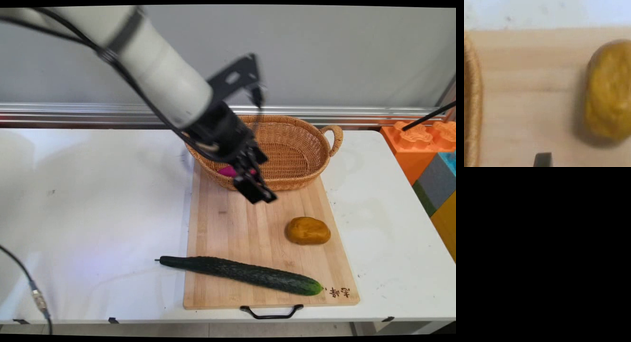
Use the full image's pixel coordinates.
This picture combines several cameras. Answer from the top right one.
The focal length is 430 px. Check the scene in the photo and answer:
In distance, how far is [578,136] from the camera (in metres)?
0.418

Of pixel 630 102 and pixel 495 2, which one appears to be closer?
pixel 630 102

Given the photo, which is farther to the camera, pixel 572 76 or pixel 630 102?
pixel 572 76

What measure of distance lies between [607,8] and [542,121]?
0.482 feet

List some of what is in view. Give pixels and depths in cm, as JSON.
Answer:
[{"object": "potato", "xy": [616, 90], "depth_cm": 37.8}]

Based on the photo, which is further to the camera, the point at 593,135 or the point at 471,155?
the point at 593,135

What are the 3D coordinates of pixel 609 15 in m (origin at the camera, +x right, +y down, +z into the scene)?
(0.068, -0.074, 0.466)

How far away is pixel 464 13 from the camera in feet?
1.569

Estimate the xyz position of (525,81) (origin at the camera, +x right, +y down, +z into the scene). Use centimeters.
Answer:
(-2.3, -0.2, 44.2)

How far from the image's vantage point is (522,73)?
1.463 feet

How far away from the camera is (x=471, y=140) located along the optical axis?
33.3 centimetres

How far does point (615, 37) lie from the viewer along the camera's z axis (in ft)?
1.490

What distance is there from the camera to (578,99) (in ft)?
1.417

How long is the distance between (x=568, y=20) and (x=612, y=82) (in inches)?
4.51

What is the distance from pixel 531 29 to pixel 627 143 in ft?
0.523

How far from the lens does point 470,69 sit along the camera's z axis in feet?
1.135

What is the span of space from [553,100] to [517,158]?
0.224ft

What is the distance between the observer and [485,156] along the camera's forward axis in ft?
1.368
